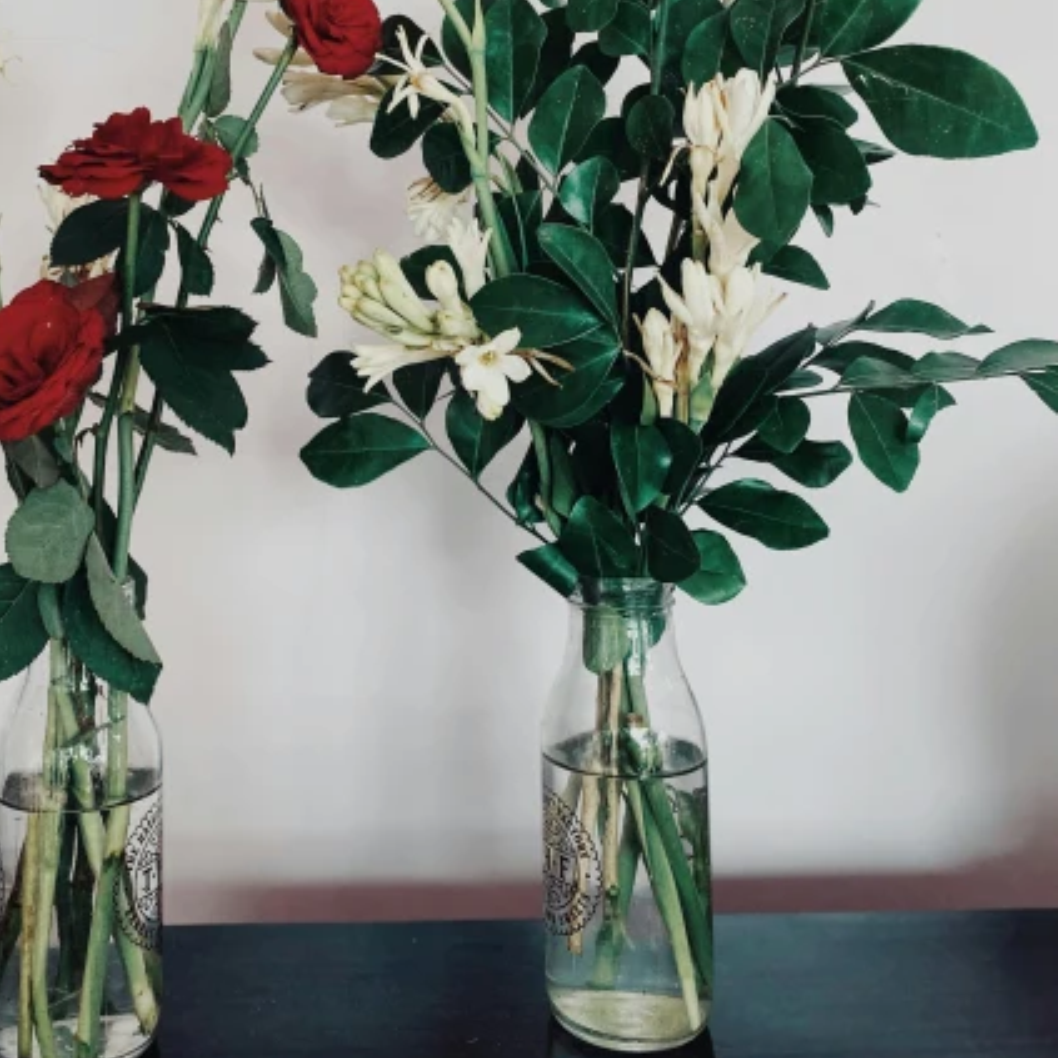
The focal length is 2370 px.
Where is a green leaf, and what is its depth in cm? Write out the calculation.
Position in the image: (941, 103)
Opposite edges: (844, 68), (1036, 136)
Size in pixels = √((1036 − 844)² + (136 − 68)²) = 204 px
Actual size ≈ 7.9 cm
Distance = focal length × actual size / size in pixels = 2370 × 7.9 / 204 = 91.8 cm
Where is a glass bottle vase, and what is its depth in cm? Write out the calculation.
Position in the image: (624, 826)
Opposite edges: (619, 581), (634, 1051)
Size in pixels = √((634 − 619)² + (1051 − 581)²) = 470 px
Actual size ≈ 19.9 cm
Distance = focal length × actual size / size in pixels = 2370 × 19.9 / 470 = 100.3 cm
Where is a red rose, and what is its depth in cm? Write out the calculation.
Position in the image: (141, 161)
Opposite edges: (41, 168), (228, 161)
Size in pixels = √((228 − 41)² + (168 − 161)²) = 187 px
Actual size ≈ 7.0 cm
Distance = focal length × actual size / size in pixels = 2370 × 7.0 / 187 = 88.7 cm
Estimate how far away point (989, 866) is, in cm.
123.4
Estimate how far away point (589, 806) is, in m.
1.00
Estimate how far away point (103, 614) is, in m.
0.95
